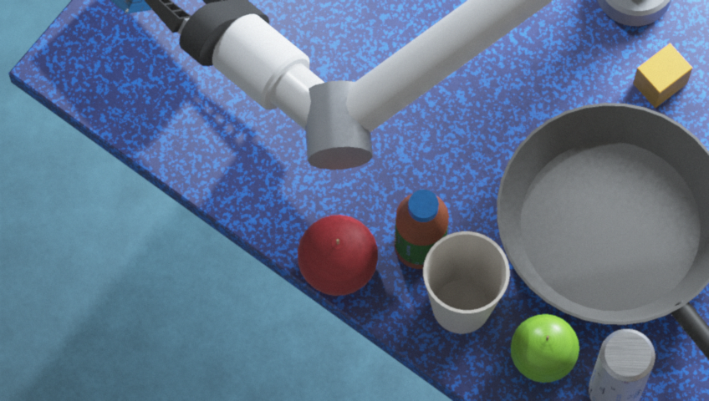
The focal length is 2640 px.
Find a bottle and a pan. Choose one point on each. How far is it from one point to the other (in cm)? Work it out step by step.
Bottle: pixel (419, 226), depth ≈ 262.2 cm
Pan: pixel (610, 216), depth ≈ 273.4 cm
Offset across the image ≈ 20.1 cm
Depth offset = 273.4 − 262.2 = 11.2 cm
Straight-line distance = √(offset across the image² + depth offset²) = √(20.1² + 11.2²) = 23.0 cm
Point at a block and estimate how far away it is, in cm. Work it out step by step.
Pixel: (662, 75)
Edge pixels: (640, 92), (683, 59)
Apparent span = √((683 − 640)² + (92 − 59)²) = 54 px
Real span ≈ 5.8 cm
Depth = focal length × real span / apparent span = 2640 × 5.8 / 54 = 283.6 cm
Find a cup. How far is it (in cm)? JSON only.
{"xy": [465, 280], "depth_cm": 270.9}
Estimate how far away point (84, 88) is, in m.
2.782
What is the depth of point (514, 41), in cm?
280.4
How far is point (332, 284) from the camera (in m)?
2.654
